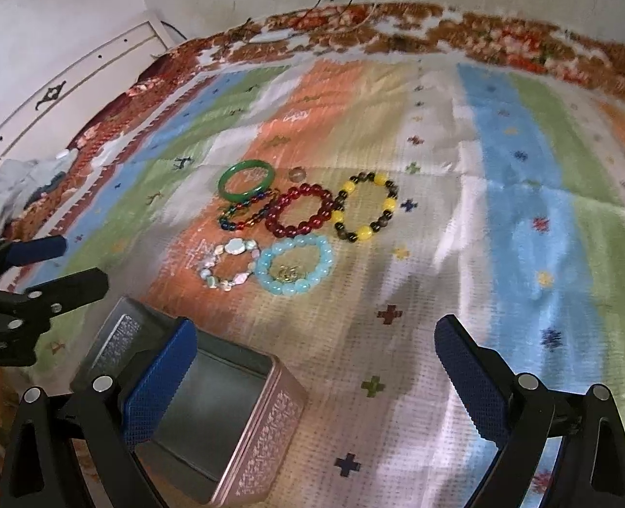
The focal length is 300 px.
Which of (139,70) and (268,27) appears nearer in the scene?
(268,27)

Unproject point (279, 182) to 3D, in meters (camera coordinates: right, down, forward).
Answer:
(-0.039, -0.083, 0.342)

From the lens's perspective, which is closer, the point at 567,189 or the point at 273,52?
the point at 567,189

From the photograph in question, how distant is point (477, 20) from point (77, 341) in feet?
3.63

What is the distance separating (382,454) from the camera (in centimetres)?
14.8

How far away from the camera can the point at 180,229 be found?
321 mm

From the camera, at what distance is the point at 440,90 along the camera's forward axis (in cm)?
41.3

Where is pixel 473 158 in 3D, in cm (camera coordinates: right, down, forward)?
(18.6, -10.8, 29.6)

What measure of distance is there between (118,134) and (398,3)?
902 mm

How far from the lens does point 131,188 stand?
40.9cm

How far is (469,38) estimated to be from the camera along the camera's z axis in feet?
1.80

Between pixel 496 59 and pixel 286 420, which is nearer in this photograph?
pixel 286 420

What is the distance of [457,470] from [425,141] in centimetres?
34.2

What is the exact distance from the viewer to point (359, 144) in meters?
0.35

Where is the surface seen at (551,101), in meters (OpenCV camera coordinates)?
(0.445, -0.278, 0.366)

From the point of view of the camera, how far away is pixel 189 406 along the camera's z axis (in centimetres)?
19.6

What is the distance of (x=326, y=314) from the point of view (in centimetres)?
23.0

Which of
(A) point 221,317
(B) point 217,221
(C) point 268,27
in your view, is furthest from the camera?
(C) point 268,27

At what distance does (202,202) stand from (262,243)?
0.382 feet

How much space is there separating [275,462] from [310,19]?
1083mm

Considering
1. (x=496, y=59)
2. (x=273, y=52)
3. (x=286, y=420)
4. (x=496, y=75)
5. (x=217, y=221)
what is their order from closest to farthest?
(x=286, y=420) < (x=217, y=221) < (x=496, y=75) < (x=496, y=59) < (x=273, y=52)

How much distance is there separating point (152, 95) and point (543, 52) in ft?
3.67

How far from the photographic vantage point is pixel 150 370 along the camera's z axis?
0.07m
